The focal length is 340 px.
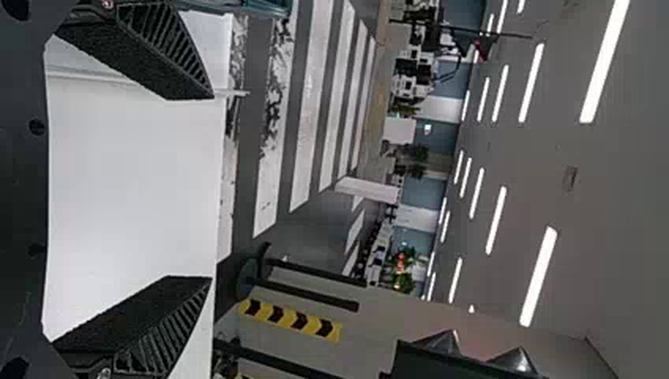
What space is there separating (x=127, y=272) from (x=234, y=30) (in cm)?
173.9

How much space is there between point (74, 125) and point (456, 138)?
44.755 ft

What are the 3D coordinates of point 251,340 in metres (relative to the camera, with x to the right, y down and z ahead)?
(-0.626, 1.150, 2.569)

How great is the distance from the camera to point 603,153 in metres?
3.052

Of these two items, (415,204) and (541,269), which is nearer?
(541,269)

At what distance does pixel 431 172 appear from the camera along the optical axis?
13.446 metres

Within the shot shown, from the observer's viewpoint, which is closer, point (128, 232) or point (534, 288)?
point (128, 232)

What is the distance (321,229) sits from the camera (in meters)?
4.666

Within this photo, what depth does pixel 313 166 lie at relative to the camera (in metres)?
3.782

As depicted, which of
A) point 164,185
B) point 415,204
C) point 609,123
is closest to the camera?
point 164,185

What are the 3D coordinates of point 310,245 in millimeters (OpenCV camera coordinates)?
(-307, 719, 4275)

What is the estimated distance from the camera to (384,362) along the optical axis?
2348mm

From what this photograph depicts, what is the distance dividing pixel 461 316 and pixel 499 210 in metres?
3.702

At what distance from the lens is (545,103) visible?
4.811 meters

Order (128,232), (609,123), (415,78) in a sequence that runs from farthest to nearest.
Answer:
(415,78), (609,123), (128,232)

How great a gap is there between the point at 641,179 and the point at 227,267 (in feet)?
9.971

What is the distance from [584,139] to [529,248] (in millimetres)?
1550

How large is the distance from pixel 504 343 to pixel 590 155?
2.025 meters

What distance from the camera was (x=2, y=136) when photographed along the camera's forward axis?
0.114 metres

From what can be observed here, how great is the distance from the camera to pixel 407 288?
1026.0 cm

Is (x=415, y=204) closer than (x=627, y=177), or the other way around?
(x=627, y=177)

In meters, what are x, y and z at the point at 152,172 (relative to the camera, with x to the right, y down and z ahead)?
(-0.251, -0.021, 0.468)

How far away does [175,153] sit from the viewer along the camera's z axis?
0.507 metres
